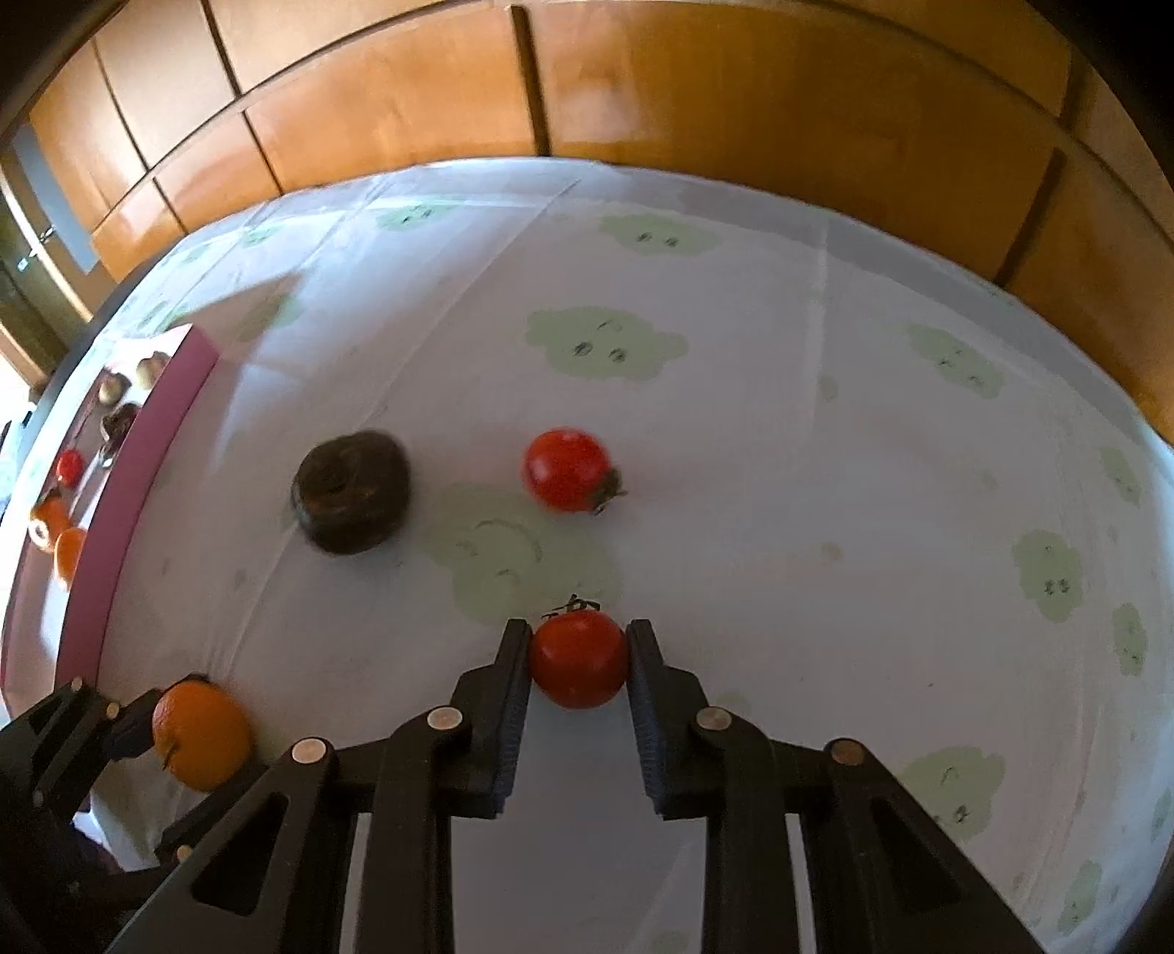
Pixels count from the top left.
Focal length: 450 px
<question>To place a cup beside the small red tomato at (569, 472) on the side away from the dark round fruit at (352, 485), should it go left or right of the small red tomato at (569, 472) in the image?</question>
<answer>Right</answer>
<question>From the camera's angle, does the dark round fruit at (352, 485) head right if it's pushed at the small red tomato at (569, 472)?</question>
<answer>Yes</answer>
